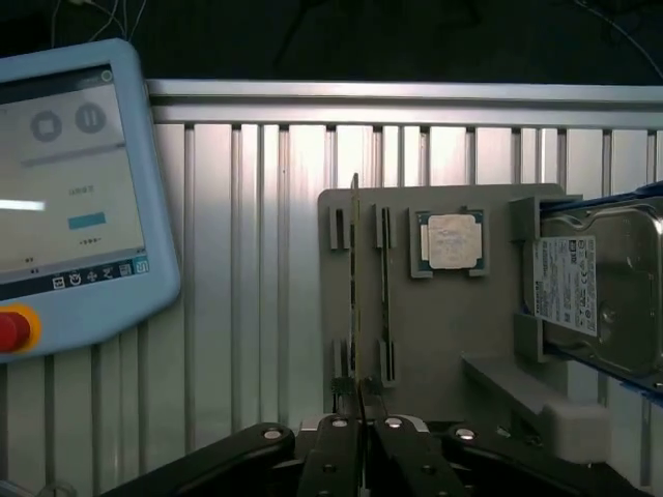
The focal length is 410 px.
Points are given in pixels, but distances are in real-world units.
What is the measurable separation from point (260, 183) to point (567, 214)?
0.23m

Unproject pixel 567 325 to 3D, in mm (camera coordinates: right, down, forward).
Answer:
(161, 49, 276)

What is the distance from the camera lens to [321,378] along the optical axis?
0.34 metres

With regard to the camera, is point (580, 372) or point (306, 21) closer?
point (580, 372)

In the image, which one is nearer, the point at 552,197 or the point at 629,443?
the point at 552,197

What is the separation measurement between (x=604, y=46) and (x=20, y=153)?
4.797ft

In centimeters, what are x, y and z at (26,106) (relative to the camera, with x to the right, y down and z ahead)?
(-23.4, -11.4, 31.0)

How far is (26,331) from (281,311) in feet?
0.61

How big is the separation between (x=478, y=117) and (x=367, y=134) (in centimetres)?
9.7

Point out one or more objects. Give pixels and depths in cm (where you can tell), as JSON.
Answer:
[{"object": "ram", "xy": [354, 280]}, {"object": "teach pendant", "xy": [63, 197], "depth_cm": 31.1}, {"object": "square silver processor", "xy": [453, 241], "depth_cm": 32.6}, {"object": "labelled hard drive", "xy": [596, 290], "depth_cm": 24.5}]

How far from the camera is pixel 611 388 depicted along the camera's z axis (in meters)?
0.35

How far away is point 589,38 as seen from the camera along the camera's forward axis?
1182mm

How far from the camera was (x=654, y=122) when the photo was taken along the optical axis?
1.149 ft

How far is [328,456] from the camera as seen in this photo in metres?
0.09

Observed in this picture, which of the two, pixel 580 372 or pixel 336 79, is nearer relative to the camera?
pixel 580 372

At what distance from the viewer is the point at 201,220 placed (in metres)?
0.34

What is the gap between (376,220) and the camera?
1.040 ft

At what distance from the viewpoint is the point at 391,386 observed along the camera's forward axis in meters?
0.34
